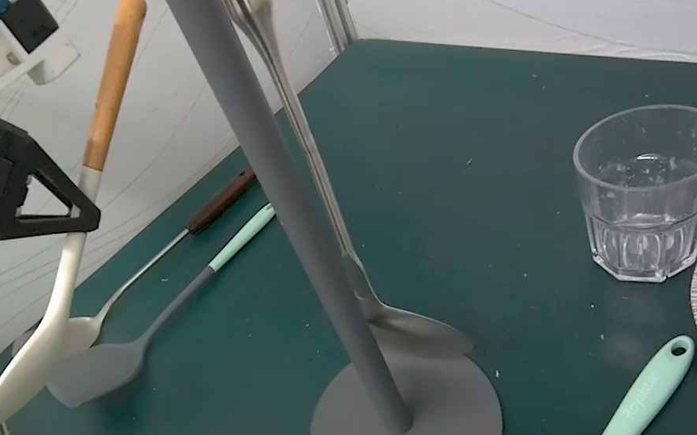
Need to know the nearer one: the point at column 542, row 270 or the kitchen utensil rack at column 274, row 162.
kitchen utensil rack at column 274, row 162
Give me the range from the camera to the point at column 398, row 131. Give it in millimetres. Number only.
690
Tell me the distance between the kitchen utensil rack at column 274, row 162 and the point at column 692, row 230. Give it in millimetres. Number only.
304
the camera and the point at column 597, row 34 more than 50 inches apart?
no
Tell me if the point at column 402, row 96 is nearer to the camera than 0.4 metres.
no
